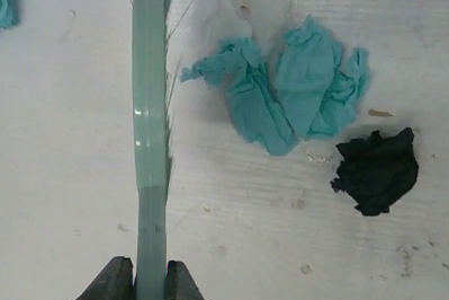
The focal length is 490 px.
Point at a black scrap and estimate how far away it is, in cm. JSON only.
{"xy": [378, 170], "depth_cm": 26.6}
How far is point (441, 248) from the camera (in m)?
0.29
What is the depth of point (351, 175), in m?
0.28
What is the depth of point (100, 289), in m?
0.11
